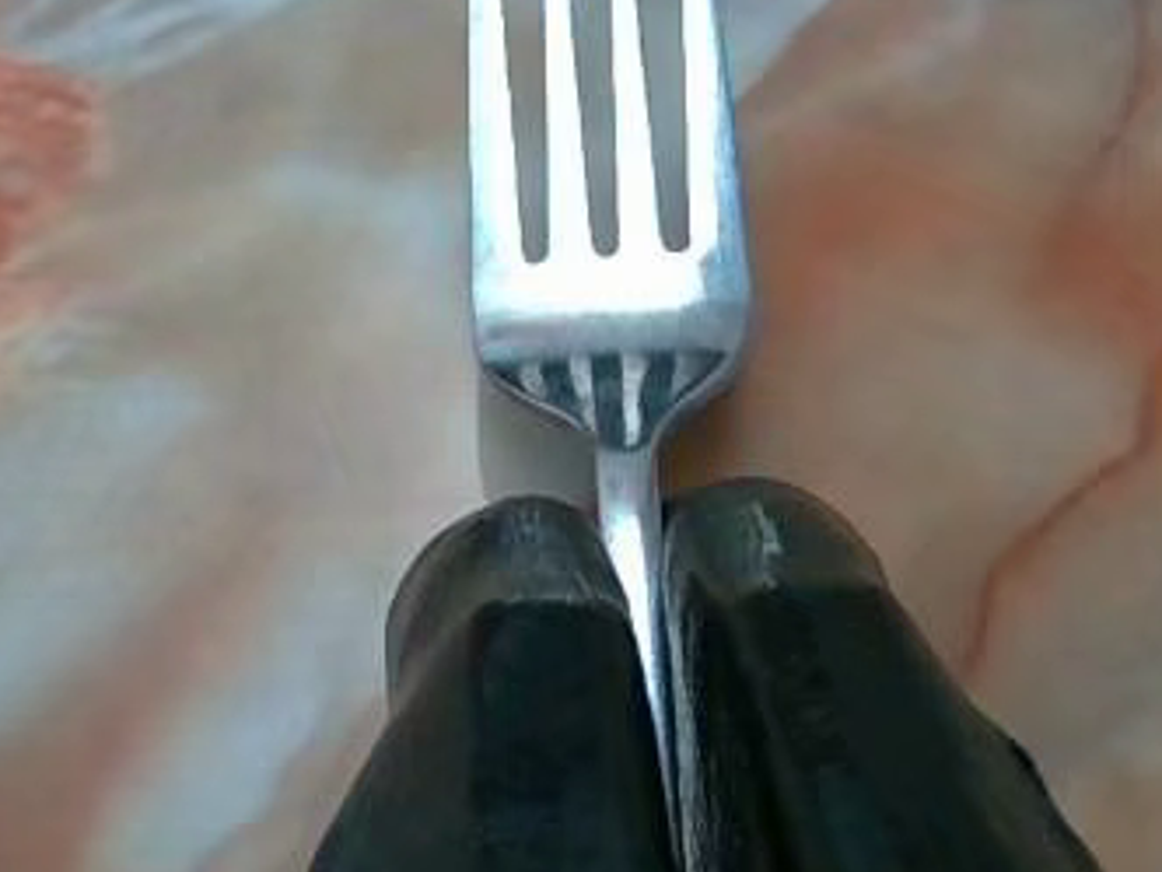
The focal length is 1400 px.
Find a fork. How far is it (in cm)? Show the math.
Location: (624, 334)
Edge pixels: (474, 321), (746, 315)
Size in pixels = √((746 - 474)² + (321 - 315)²) = 272 px
Actual size ≈ 2.5 cm
Distance = focal length · actual size / size in pixels = 1400 · 2.5 / 272 = 12.9 cm
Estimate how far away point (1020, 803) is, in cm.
7.3
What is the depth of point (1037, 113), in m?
0.14
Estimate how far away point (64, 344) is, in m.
0.13
